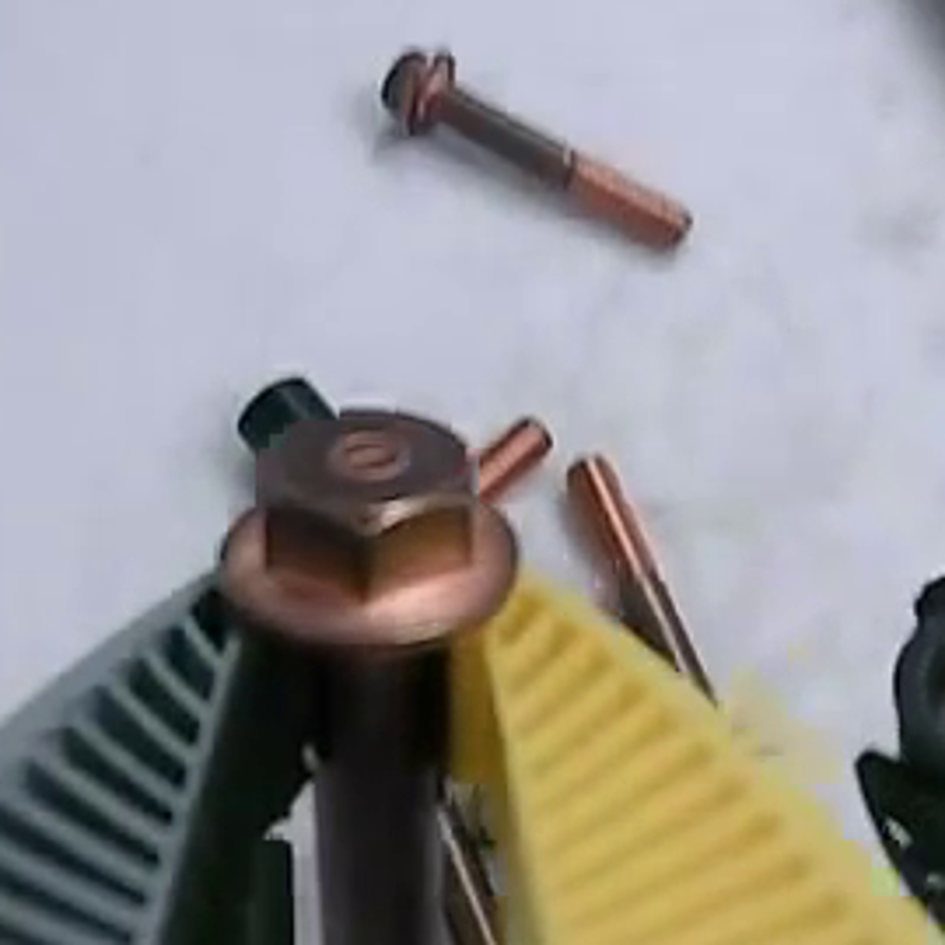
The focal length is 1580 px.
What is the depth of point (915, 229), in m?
0.34
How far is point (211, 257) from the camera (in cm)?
34.8
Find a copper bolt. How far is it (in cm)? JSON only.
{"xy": [425, 92], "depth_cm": 35.1}
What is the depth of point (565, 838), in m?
0.09
